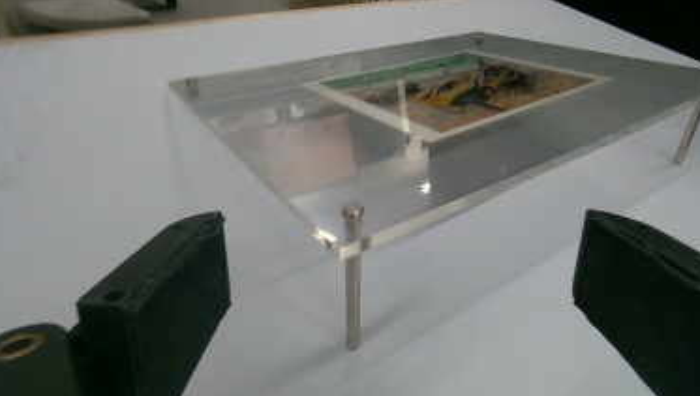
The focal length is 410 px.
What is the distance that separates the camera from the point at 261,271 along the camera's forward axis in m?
0.200

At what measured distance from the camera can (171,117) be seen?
0.946 feet

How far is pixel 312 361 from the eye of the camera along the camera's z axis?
0.169m

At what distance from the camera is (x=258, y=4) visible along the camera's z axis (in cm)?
207.5

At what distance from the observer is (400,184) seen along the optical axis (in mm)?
165

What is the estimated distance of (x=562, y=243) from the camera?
235 mm

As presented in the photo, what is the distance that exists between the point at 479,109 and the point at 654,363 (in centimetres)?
18.3

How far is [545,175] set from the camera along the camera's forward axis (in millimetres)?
283

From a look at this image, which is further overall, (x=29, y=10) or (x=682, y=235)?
(x=29, y=10)

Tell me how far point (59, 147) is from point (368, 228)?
0.724 feet

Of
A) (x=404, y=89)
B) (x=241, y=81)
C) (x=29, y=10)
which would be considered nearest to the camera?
(x=404, y=89)

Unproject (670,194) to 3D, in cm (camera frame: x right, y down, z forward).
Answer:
(22.6, -0.3, 28.1)

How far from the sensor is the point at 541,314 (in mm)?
197

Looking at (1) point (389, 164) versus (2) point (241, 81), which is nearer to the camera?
(1) point (389, 164)

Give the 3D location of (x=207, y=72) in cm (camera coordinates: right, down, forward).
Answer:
(-11.7, -10.4, 33.9)

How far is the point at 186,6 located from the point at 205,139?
200.4 cm

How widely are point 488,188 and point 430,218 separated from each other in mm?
32

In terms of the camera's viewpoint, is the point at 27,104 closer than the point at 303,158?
No

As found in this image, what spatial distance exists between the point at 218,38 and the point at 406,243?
286 millimetres

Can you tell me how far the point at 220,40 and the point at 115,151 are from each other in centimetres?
17.9

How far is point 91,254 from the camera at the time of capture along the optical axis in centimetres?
19.8

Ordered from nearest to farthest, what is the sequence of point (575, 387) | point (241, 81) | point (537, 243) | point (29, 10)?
point (575, 387) < point (537, 243) < point (241, 81) < point (29, 10)

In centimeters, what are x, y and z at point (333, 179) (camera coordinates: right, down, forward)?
(-0.7, -0.8, 17.2)
